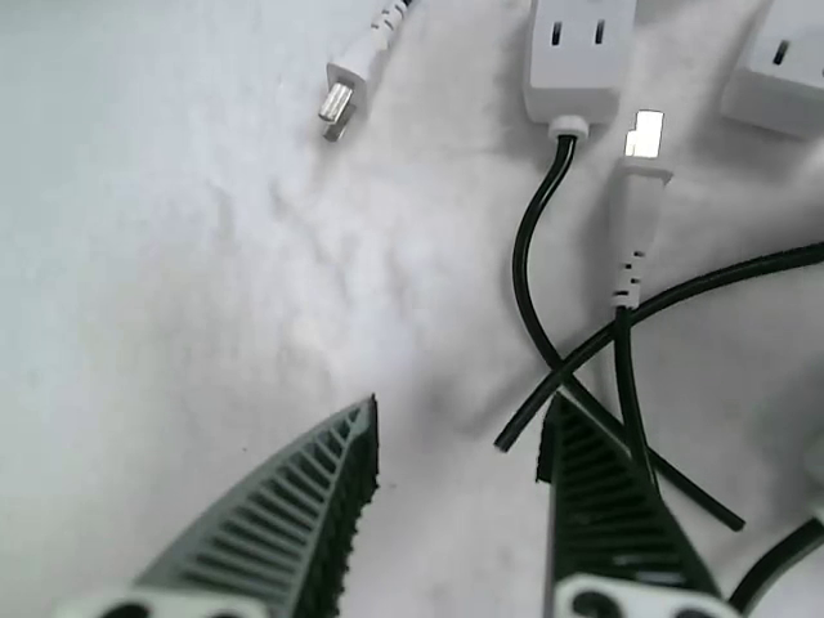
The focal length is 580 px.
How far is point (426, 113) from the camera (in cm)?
16.9
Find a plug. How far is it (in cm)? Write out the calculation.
Pixel: (580, 45)
Edge pixels: (527, 61), (625, 72)
Size in pixels = sqrt((625 - 527)**2 + (72 - 61)**2) = 99 px
True size ~ 2.4 cm
Depth = focal length * true size / size in pixels = 580 * 2.4 / 99 = 14.1 cm
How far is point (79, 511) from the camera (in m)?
0.174
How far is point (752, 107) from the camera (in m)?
0.141
